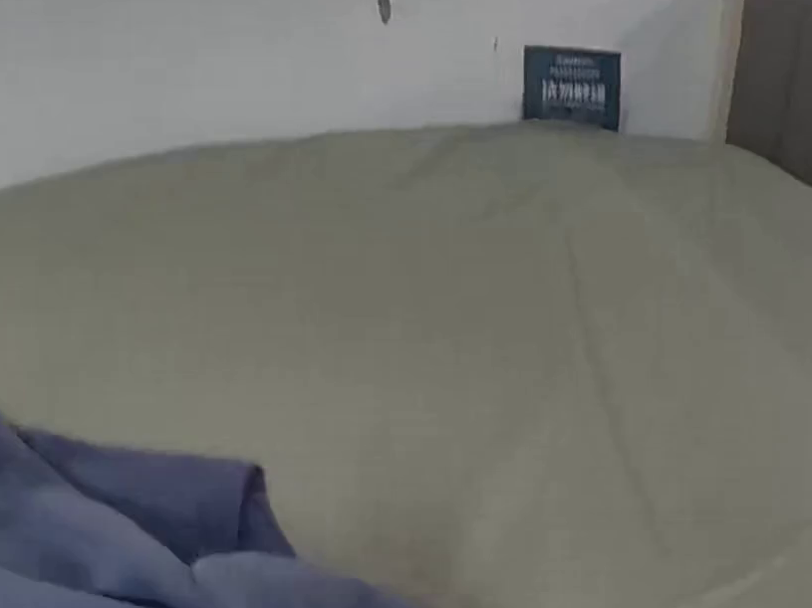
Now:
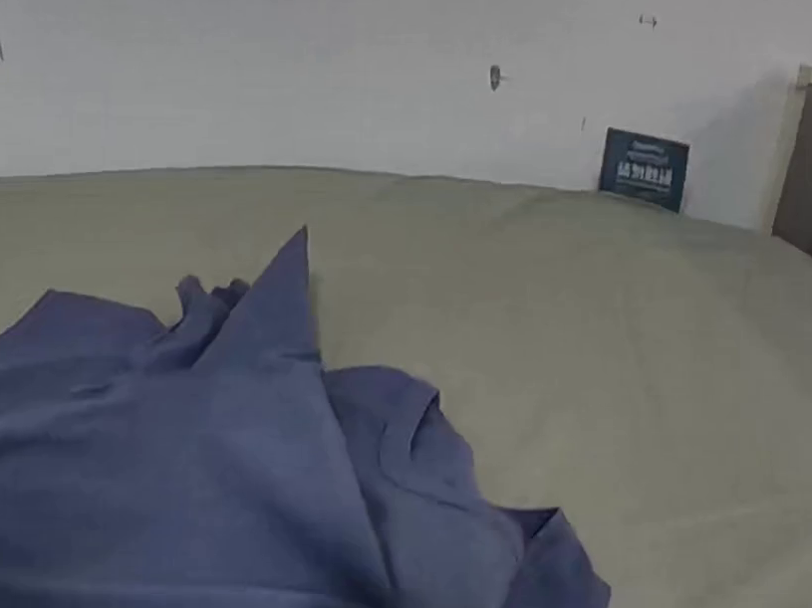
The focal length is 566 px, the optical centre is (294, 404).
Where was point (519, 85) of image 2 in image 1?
[413, 13]
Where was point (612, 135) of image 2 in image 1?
[530, 54]
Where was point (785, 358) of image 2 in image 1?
[776, 313]
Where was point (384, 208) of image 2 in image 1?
[268, 187]
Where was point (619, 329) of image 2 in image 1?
[565, 311]
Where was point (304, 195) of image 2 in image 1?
[178, 187]
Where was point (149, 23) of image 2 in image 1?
out of view
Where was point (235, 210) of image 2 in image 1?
[98, 223]
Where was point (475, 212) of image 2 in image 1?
[378, 172]
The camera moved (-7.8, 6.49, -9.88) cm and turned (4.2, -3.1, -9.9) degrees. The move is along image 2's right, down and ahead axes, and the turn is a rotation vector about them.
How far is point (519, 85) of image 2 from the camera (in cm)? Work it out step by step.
Same point in image 1: (413, 13)
Lens distortion: too large to triangulate
Estimated depth ≈ 83.7 cm
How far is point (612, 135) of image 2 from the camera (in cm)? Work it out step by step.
Same point in image 1: (530, 54)
Lens distortion: too large to triangulate
Estimated depth ≈ 85.1 cm
